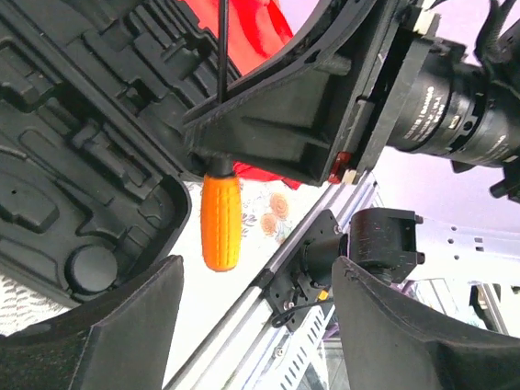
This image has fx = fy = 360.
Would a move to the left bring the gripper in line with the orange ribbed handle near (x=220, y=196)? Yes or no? Yes.
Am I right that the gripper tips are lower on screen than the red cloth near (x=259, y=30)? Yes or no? Yes.
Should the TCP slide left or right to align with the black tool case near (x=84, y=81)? left
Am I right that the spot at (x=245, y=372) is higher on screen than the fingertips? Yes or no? No.
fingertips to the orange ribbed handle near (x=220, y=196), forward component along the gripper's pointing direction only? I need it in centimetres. 6.5
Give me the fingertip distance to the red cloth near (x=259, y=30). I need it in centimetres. 42.2
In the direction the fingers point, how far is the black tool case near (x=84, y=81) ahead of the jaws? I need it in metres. 0.187
